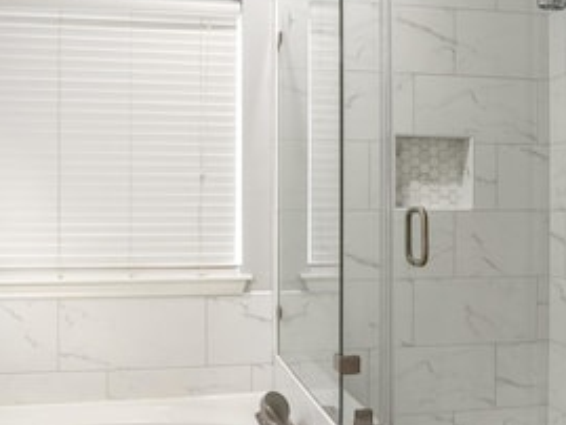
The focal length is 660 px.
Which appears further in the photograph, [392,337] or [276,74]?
[276,74]

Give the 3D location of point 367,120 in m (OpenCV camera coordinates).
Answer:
(0.25, -0.27, 1.96)

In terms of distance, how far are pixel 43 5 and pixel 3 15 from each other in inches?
6.4

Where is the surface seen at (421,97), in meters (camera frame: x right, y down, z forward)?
(0.45, -0.37, 2.16)

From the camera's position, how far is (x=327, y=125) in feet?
6.88

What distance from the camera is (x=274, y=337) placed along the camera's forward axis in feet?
9.15

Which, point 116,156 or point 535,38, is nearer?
point 535,38

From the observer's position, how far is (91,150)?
265cm

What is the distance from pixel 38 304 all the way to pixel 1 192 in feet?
1.53

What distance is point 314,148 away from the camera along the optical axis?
2217mm

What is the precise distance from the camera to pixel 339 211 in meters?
1.98

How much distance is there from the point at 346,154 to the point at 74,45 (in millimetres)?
1329

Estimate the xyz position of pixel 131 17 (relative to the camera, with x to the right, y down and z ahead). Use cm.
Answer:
(-62, -79, 269)

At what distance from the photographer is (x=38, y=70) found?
2624 mm

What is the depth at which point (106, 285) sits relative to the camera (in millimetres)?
2632

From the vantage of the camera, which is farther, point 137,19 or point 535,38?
point 137,19

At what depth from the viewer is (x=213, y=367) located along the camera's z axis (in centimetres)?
273

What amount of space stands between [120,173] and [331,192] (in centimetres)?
103

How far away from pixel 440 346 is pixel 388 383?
0.98ft

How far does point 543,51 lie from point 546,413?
1.25 meters

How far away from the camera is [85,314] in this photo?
2.63 m
